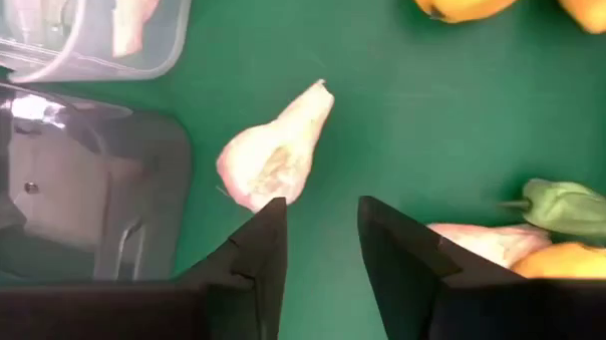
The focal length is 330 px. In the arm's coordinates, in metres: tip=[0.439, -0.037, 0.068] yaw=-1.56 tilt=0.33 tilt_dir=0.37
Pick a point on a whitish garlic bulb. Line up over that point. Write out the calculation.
Whitish garlic bulb: pixel (271, 161)
Where the gripper would land: (320, 187)
Gap right in the image ≈ -0.021 m
Gap up in the image ≈ 0.015 m
Image right, in the arm's axes = (cos(yaw), sin(yaw)) = (cos(-1.56), sin(-1.56)) = (0.011, -1.000)
Image up, in the arm's axes = (-sin(yaw), cos(yaw)) = (1.000, 0.011)
Move = gap right × image right + gap up × image up = -0.021 × (0.011, -1.000) + 0.015 × (1.000, 0.011) = (0.015, 0.021) m
New position = tip + move = (0.439, -0.037) + (0.015, 0.021) = (0.454, -0.016) m
Length of the move = √(0.015² + 0.021²) = 0.026 m
Lined up before moving (within 0.02 m)? 0.026 ≥ 0.02, so no
